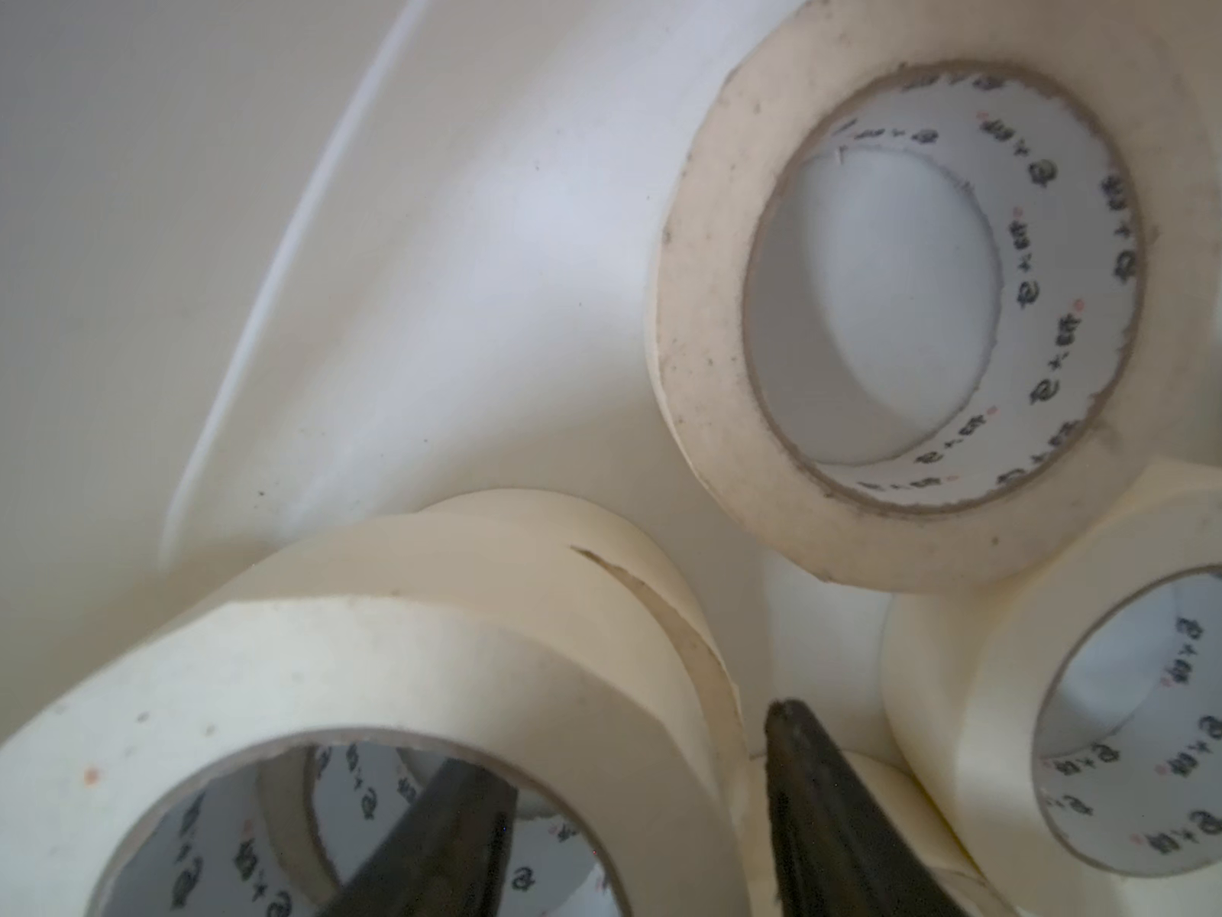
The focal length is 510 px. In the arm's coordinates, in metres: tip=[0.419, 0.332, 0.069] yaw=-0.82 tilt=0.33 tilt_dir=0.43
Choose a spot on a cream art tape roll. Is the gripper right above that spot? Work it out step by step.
Cream art tape roll: at (1031, 93)
Going straight down, the gripper lands at: (611, 607)
Gap right in the image ≈ 0.082 m
Gap up in the image ≈ 0.116 m
Image right, in the arm's axes = (cos(yaw), sin(yaw)) = (cos(-0.82), sin(-0.82)) = (0.682, -0.731)
Image up, in the arm's axes = (-sin(yaw), cos(yaw)) = (0.731, 0.682)
Move = gap right · image right + gap up · image up = 0.082 · (0.682, -0.731) + 0.116 · (0.731, 0.682) = (0.141, 0.019) m
Goal = tip + move = (0.419, 0.332) + (0.141, 0.019) = (0.560, 0.351) m
Distance to move = √(0.141² + 0.019²) = 0.142 m
Lined up (within 0.02 m)? 0.142 ≥ 0.02, so no
